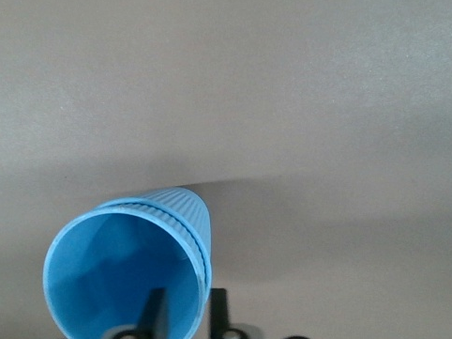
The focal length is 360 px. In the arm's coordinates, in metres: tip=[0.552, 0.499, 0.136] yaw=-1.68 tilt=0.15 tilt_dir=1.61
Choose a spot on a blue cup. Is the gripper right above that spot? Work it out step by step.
Blue cup: at (132, 245)
Where the gripper would land: (221, 226)
Gap right in the image ≈ -0.060 m
Gap up in the image ≈ -0.005 m
Image right, in the arm's axes = (cos(yaw), sin(yaw)) = (cos(-1.68), sin(-1.68)) = (-0.109, -0.994)
Image up, in the arm's axes = (-sin(yaw), cos(yaw)) = (0.994, -0.109)
Move = gap right * image right + gap up * image up = -0.060 * (-0.109, -0.994) + (-0.005) * (0.994, -0.109) = (0.002, 0.060) m
New position = tip + move = (0.552, 0.499) + (0.002, 0.060) = (0.554, 0.559) m
Distance to move = sqrt(0.002^2 + 0.060^2) = 0.060 m
Lined up (within 0.02 m)? 0.060 >= 0.02, so no
